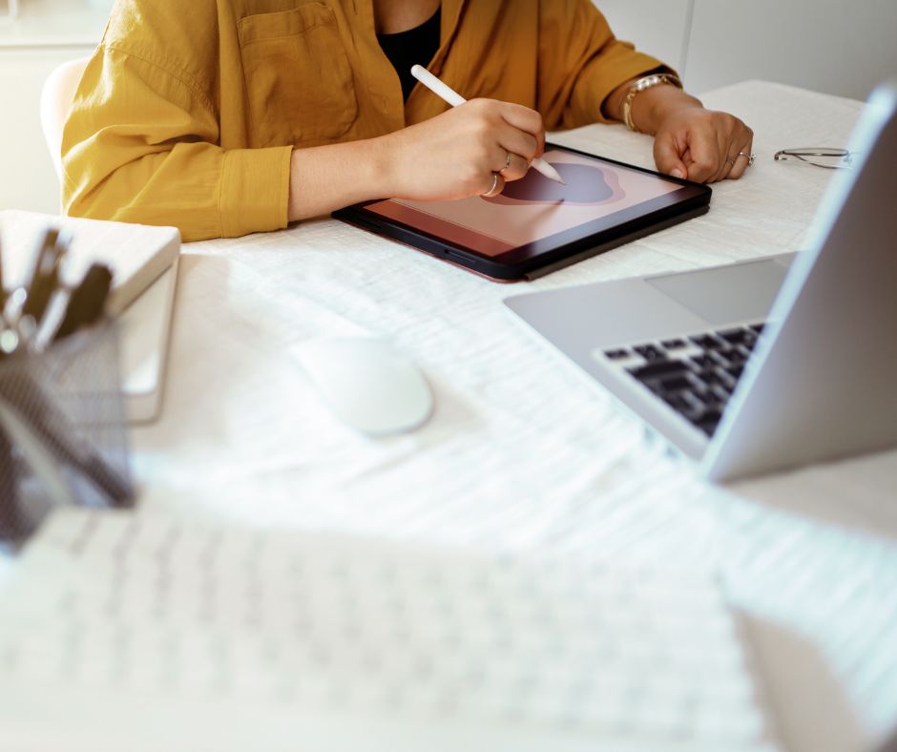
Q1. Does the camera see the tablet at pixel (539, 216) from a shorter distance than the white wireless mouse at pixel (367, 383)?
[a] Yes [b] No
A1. [b] No

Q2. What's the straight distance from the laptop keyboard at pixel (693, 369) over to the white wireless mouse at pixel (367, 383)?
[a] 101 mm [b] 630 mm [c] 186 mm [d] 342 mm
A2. [c] 186 mm

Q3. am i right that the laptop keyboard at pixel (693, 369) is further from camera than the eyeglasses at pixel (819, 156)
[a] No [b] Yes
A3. [a] No

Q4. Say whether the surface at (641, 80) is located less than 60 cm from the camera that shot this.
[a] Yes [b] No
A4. [b] No

